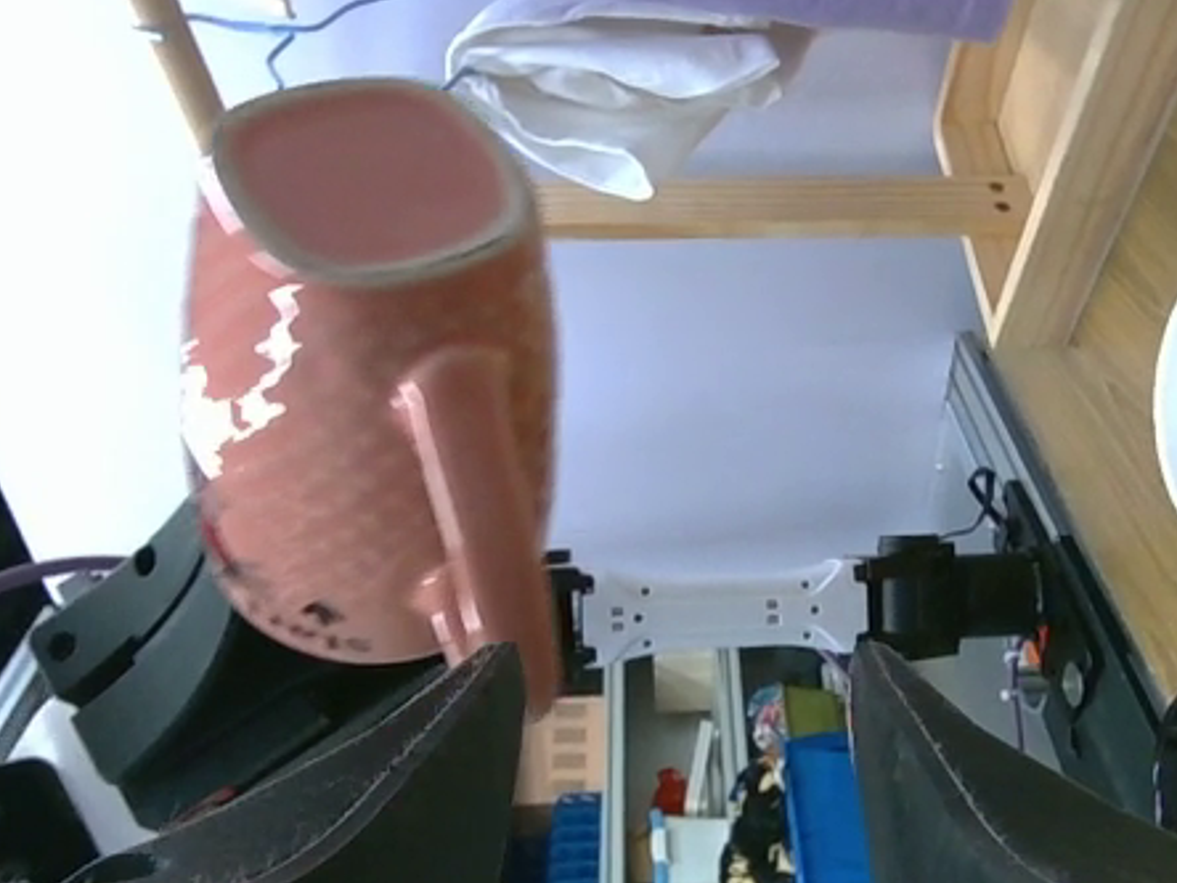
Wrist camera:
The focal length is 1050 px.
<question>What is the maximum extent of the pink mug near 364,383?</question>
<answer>About 10.2 centimetres, I think.</answer>
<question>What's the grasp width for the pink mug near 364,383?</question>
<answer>roughly 5.9 centimetres</answer>
